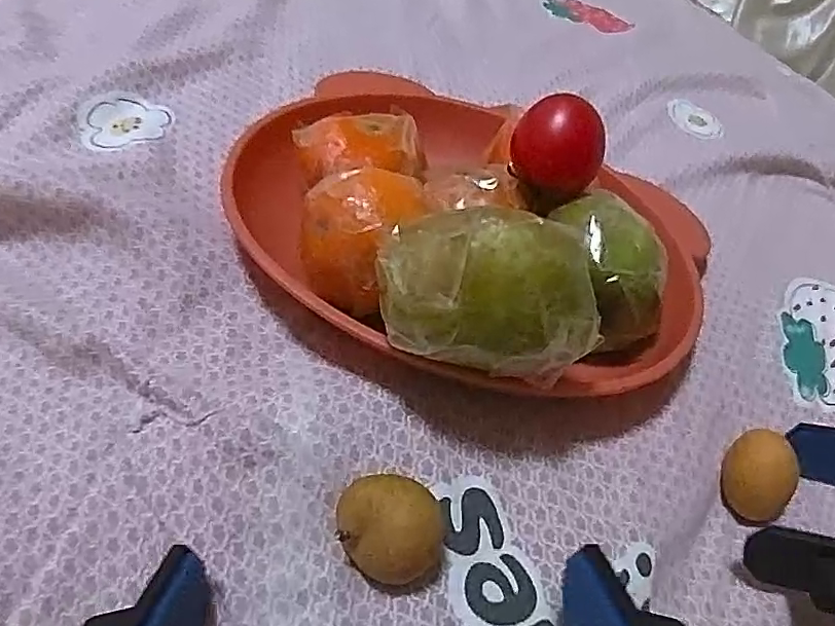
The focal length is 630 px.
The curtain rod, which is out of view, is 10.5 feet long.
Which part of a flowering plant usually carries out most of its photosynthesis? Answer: The leaves
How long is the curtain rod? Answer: The curtain rod is 10.5 feet long.
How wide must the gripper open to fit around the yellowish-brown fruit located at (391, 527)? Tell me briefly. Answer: Probably around 0.023 meters.
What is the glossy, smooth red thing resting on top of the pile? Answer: A small tomato
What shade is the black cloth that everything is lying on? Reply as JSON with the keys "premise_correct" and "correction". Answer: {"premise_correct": false, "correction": "The cloth is not black; it is a pale pinkish lilac."}
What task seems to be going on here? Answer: A gripper seems to be gathering fruit into a dish.
